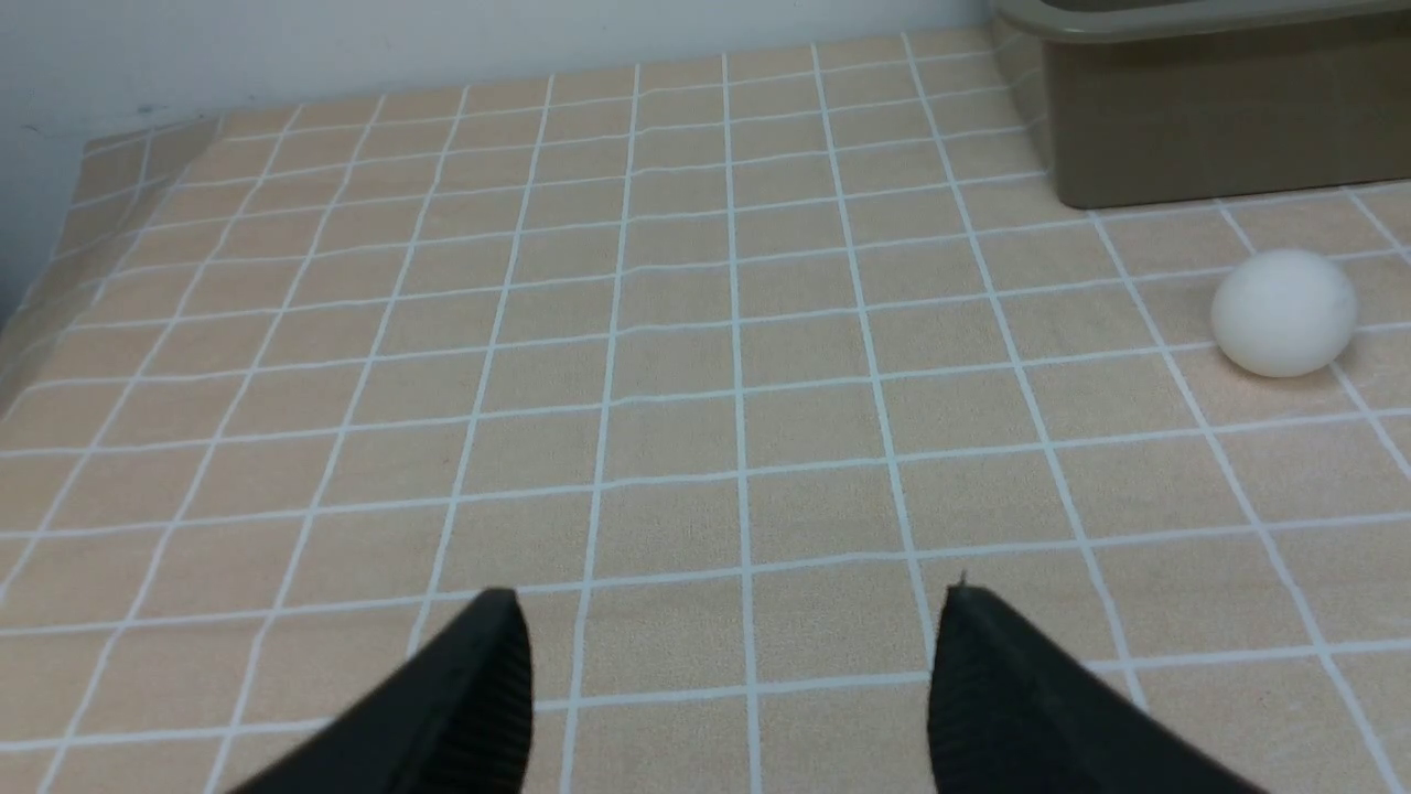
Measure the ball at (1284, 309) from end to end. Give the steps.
Real size ≈ 4.0 cm
Endpoints: (1284, 248), (1284, 377)
Apparent size = 377 − 248 = 129 px
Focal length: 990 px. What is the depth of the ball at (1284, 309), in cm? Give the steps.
Distance from the camera = focal length × real size ÷ apparent size = 990 × 4.0 ÷ 129 = 30.7 cm
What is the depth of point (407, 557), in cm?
30.3
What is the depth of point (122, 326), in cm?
41.6
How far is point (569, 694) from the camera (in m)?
0.254
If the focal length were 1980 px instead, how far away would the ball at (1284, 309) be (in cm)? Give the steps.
Distance from the camera = focal length × real size ÷ apparent size = 1980 × 4.0 ÷ 129 = 61.4 cm
